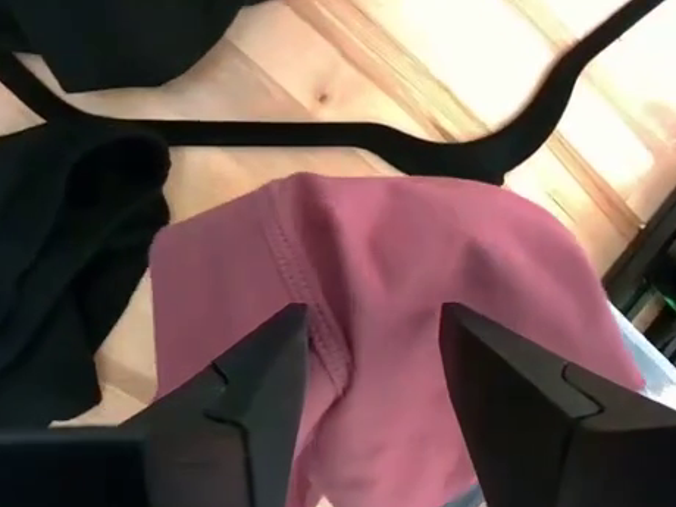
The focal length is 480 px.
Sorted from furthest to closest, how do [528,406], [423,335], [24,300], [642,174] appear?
[642,174]
[24,300]
[423,335]
[528,406]

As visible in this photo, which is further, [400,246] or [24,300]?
[24,300]

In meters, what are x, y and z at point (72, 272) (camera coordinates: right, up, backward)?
(-0.117, -0.008, -0.209)

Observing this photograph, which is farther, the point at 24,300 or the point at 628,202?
the point at 628,202

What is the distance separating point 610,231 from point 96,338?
11.93 inches

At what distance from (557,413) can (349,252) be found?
0.067m

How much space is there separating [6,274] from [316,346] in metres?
0.165

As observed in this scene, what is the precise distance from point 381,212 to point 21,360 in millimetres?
192

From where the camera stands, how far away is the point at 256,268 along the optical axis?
0.129 m

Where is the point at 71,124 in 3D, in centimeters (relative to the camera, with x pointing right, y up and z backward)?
(-11.6, 5.6, -20.7)

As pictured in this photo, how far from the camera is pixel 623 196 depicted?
0.293m

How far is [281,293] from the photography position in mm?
124

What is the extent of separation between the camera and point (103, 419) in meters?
0.252

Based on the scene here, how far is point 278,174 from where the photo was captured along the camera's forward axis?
24.6 centimetres

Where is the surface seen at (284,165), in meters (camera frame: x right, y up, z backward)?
(-0.027, 0.045, -0.246)

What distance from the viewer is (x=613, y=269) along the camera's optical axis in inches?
11.80

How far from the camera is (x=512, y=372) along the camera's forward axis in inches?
2.86

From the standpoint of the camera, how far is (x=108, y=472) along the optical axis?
36 mm

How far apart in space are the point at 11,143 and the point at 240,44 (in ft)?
0.363

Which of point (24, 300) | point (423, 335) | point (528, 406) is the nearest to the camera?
point (528, 406)

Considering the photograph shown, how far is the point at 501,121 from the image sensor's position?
266 millimetres

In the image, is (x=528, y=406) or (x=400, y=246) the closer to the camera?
(x=528, y=406)
